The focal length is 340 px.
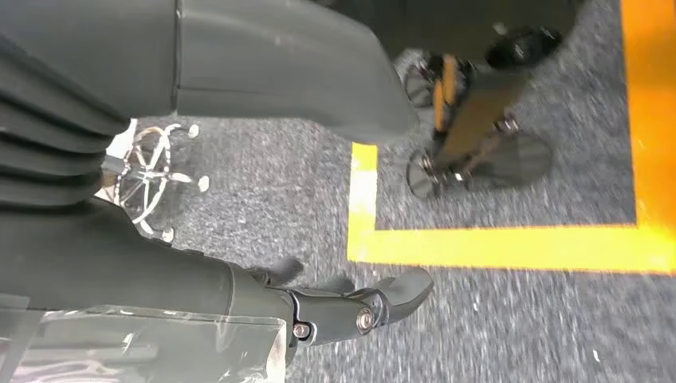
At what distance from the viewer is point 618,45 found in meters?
0.574

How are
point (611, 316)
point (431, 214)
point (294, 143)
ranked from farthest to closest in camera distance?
point (294, 143) > point (431, 214) > point (611, 316)

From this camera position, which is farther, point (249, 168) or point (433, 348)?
point (249, 168)

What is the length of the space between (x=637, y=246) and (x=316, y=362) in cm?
62.2

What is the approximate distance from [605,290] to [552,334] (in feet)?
0.336

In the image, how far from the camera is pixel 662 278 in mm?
483

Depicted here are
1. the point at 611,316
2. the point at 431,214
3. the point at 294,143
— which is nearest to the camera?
the point at 611,316

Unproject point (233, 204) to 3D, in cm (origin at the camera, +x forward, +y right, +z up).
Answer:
(100.4, -30.3, -2.5)

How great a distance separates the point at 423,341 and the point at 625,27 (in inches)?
25.51

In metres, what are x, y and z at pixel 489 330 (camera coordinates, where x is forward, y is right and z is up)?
(0.585, 0.261, -0.231)

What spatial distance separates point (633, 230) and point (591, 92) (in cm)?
23.6

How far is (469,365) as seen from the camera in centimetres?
58.9

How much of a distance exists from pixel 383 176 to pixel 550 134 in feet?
1.053

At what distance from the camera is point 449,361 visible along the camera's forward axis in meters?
0.607

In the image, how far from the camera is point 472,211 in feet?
2.101

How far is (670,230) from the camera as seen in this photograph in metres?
0.487

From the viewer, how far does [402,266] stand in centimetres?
69.4

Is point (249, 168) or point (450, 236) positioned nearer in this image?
point (450, 236)

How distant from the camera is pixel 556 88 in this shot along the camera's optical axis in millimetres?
607

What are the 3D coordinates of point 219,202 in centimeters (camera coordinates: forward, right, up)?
(104.1, -35.6, -1.9)

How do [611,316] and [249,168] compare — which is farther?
[249,168]

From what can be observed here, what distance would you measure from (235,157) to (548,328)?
0.885 m

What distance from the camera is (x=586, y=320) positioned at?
0.519 m
